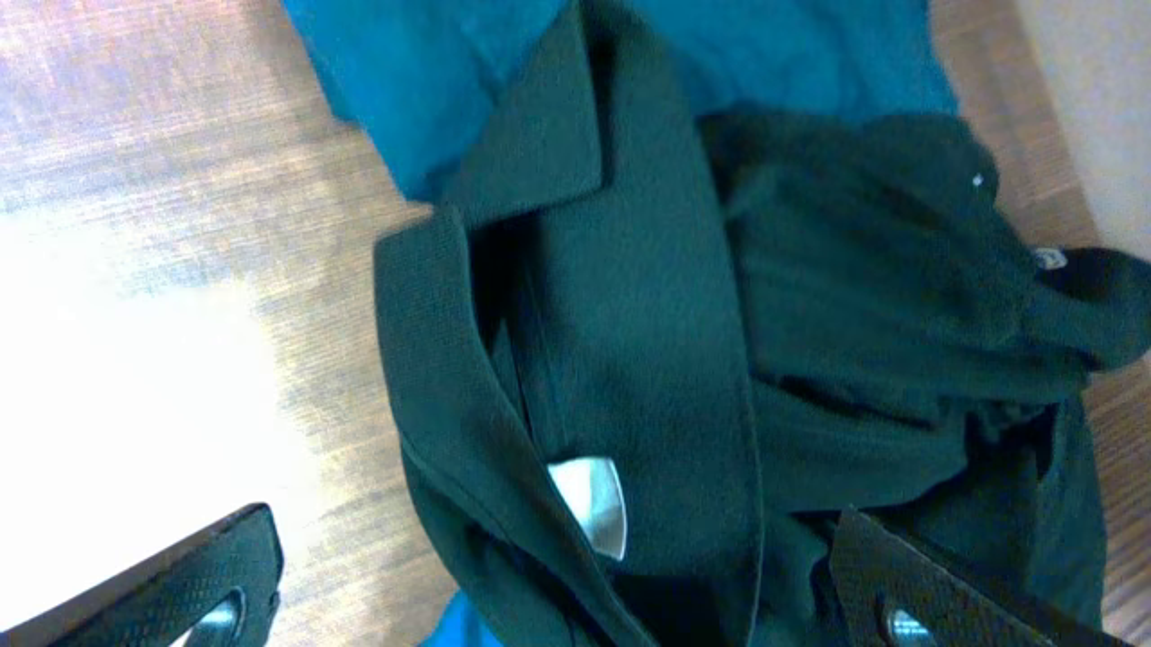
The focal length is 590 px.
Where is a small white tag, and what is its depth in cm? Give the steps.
Position in the image: (585, 477)
Edges: (577, 459), (623, 552)
Apparent size = √((623 - 577)² + (552 - 459)²) = 104 px
Physical size ≈ 3.1 cm
Distance from the camera = focal length × physical size / apparent size = 590 × 3.1 / 104 = 17.6 cm
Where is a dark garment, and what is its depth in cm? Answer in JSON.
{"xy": [732, 302], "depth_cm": 15.9}
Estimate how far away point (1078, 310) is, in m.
0.188
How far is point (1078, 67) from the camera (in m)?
0.311
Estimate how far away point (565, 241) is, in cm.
15.7
